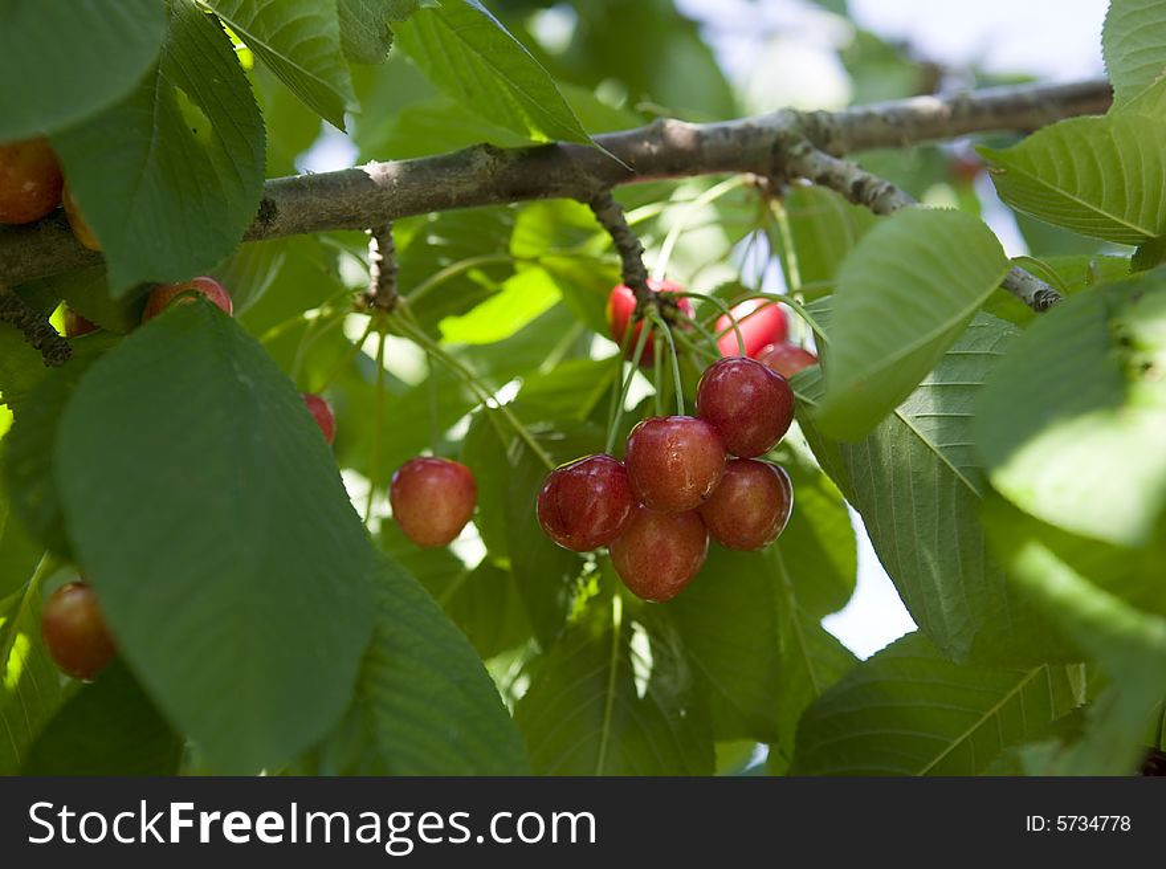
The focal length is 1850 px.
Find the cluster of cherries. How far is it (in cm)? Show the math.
Pixel: (687, 460)
Edge pixels: (615, 566), (785, 317)
Size in pixels = sqrt((785 - 615)^2 + (566 - 317)^2) = 301 px
Real size ≈ 6.2 cm
Distance = focal length * real size / size in pixels = 1850 * 6.2 / 301 = 38.1 cm
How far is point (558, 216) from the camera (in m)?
0.543
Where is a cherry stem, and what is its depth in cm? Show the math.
Pixel: (376, 428)
Edge pixels: (366, 525), (383, 333)
Size in pixels = sqrt((383 - 366)^2 + (525 - 333)^2) = 193 px
Real size ≈ 4.9 cm
Distance = focal length * real size / size in pixels = 1850 * 4.9 / 193 = 47.0 cm
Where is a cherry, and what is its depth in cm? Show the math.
Pixel: (675, 462)
Edge pixels: (636, 496), (714, 428)
Size in pixels = sqrt((714 - 636)^2 + (496 - 428)^2) = 103 px
Real size ≈ 2.1 cm
Distance = focal length * real size / size in pixels = 1850 * 2.1 / 103 = 37.7 cm
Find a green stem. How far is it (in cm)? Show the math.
Pixel: (471, 382)
Edge pixels: (394, 311), (555, 465)
Size in pixels = sqrt((555 - 394)^2 + (465 - 311)^2) = 223 px
Real size ≈ 5.5 cm
Distance = focal length * real size / size in pixels = 1850 * 5.5 / 223 = 45.6 cm
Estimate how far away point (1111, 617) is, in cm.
29.9
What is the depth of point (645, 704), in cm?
45.1
